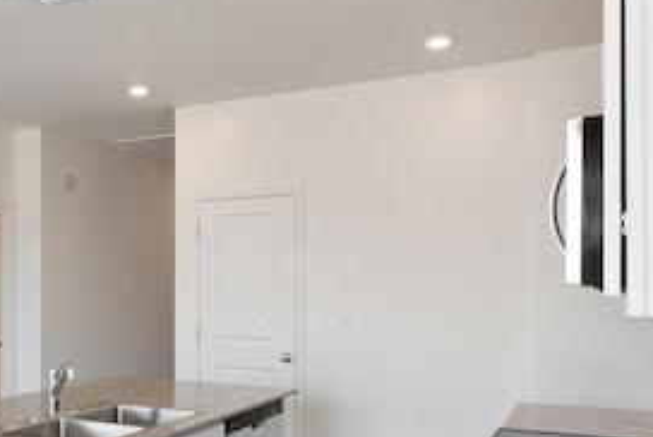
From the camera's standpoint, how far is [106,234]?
20.8ft

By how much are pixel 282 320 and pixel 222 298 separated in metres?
0.48

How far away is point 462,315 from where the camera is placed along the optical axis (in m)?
4.50

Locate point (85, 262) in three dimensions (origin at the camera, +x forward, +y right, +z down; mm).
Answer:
(6057, -2096, 385)

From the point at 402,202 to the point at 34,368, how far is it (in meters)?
3.14

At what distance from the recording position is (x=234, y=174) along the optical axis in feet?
16.6

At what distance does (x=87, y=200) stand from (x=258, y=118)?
6.62 ft

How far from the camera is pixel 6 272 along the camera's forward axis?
5622mm

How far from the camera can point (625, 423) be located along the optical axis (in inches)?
115

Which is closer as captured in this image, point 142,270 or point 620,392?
point 620,392

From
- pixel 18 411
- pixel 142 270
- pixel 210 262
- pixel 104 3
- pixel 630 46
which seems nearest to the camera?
pixel 630 46

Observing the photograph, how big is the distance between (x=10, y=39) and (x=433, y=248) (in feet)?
8.80

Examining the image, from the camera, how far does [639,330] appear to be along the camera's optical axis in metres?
4.13

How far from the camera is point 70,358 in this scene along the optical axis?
5770 mm

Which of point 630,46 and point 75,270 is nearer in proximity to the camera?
point 630,46

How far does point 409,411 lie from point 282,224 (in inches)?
57.6

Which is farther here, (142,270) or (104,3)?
(142,270)

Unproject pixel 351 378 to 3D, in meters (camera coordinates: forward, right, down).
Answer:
(4.68, 0.14, 1.03)

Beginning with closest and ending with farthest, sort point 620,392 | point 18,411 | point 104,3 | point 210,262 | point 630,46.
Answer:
point 630,46 < point 18,411 < point 104,3 < point 620,392 < point 210,262

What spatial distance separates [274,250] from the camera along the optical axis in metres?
4.94

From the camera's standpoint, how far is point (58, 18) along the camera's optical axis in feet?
11.1

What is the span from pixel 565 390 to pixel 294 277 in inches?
69.3

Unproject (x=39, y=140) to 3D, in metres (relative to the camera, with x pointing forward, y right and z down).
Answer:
(5.70, -2.33, -0.63)
